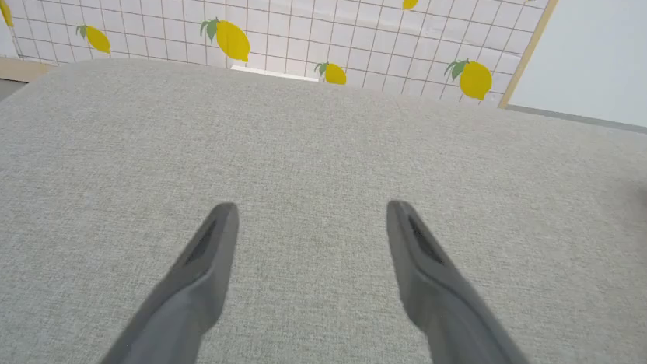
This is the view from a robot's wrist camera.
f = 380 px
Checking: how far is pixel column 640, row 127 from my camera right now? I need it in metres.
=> Somewhere near 1.180 metres.
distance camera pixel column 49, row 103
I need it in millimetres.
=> Depth: 324 millimetres.
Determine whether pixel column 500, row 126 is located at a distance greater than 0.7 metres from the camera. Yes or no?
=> no
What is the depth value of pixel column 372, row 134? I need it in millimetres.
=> The depth is 336 millimetres.
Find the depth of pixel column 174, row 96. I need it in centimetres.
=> Roughly 35.1 centimetres from the viewpoint.
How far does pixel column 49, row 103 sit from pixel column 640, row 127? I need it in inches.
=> 58.4 inches
